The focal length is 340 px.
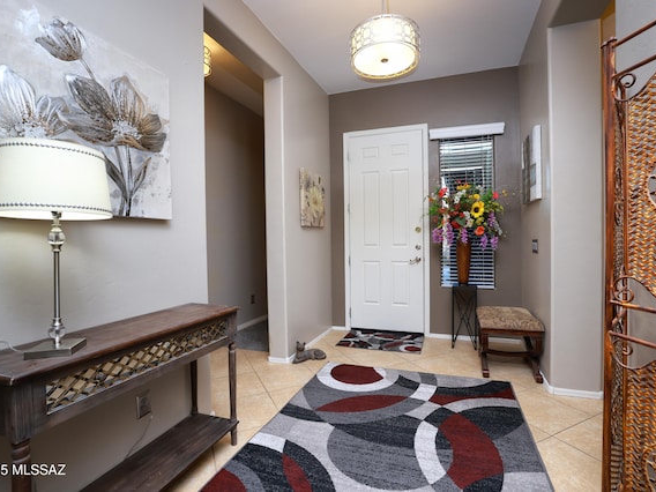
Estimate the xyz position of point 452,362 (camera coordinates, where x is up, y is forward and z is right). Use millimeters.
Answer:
(-1061, 3054, 1138)

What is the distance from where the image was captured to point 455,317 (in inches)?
147

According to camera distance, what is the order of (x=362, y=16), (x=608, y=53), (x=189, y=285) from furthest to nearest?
(x=362, y=16) → (x=189, y=285) → (x=608, y=53)

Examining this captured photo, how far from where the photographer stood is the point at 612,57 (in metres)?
1.23

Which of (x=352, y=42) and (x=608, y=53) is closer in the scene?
(x=608, y=53)

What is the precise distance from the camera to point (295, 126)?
332 cm

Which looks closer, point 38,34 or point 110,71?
point 38,34

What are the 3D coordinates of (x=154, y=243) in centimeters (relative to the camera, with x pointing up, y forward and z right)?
(1, 177, -90)

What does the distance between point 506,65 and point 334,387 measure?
142 inches

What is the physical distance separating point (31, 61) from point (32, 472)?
1499 mm

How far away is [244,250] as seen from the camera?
4628 millimetres

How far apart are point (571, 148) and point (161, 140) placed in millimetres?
2625

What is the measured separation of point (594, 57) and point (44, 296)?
134 inches

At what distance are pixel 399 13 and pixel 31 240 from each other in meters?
2.89

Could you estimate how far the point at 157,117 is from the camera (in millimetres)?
1764

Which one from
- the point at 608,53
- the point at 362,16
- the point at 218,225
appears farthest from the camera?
the point at 218,225

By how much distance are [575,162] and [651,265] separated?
4.98 feet

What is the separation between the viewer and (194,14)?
2.02 m

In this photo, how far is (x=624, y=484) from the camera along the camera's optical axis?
1154 millimetres

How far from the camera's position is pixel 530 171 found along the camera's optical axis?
2.88 metres

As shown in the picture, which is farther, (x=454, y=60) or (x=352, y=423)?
(x=454, y=60)

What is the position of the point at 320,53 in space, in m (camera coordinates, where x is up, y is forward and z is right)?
(1.86, 3.27, -0.07)

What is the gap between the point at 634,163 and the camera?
116cm
